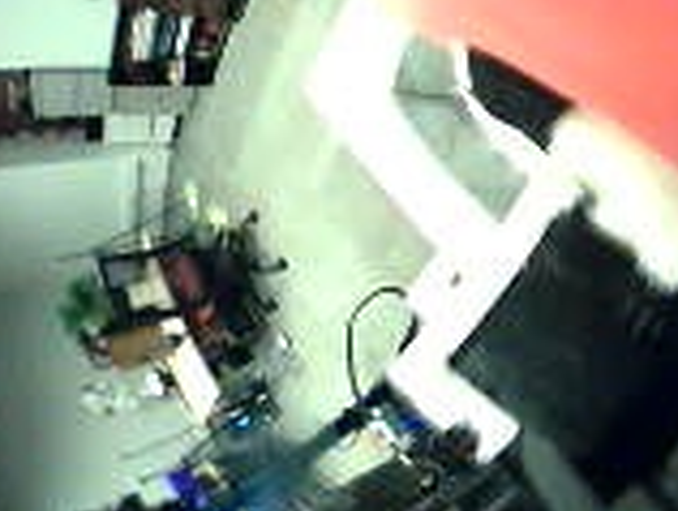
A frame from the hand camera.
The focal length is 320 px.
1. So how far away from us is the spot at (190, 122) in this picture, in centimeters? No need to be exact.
271 cm, roughly.
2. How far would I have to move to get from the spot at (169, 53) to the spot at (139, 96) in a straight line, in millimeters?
I get 515 mm.
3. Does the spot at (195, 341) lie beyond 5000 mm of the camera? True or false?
false
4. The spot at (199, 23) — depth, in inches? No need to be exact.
72 in or so.
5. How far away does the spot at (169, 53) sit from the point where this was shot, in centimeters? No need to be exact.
Depth: 186 cm.
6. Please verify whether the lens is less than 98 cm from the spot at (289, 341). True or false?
false
